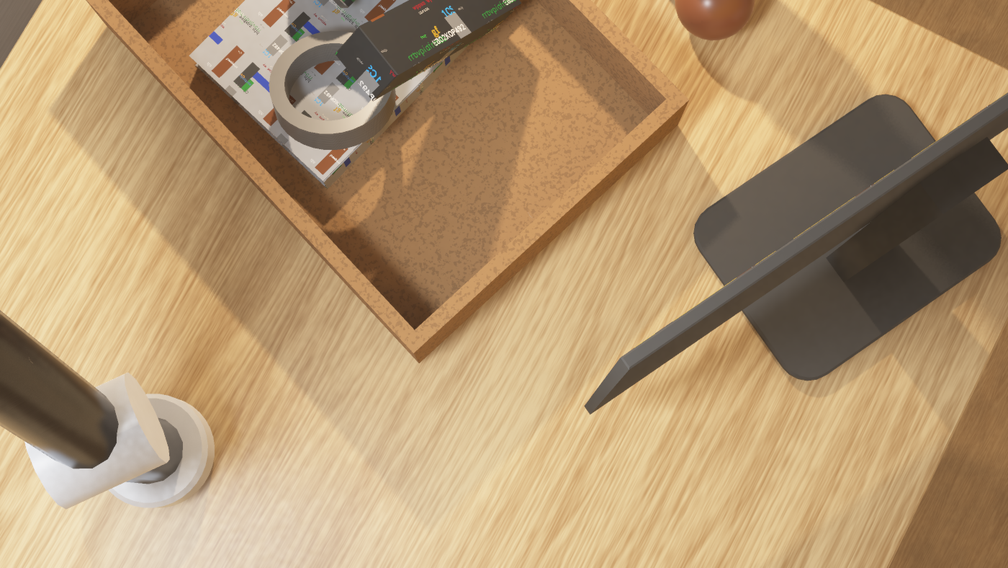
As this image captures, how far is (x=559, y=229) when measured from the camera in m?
1.178

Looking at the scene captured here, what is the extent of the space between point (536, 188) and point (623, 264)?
9.8 cm

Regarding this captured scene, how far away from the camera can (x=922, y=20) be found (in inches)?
84.26

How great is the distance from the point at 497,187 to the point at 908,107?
0.356 m

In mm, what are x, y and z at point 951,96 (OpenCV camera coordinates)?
(384, -161, 1220)

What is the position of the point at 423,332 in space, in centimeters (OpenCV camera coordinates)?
(-6.3, 3.8, 111.1)

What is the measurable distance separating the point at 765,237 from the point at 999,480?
1.023 metres

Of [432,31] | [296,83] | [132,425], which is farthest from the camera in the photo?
[296,83]

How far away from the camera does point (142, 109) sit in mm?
1217

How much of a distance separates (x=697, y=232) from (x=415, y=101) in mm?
265

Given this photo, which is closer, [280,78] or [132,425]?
[132,425]

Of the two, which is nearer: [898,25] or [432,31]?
[432,31]

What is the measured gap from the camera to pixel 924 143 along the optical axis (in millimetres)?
1203

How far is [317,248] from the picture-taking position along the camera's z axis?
112.1cm

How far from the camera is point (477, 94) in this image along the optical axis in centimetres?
121.6

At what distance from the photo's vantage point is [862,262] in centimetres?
111.2

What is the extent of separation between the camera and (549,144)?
120.9 cm

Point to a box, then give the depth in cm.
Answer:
[416,39], 108.3 cm
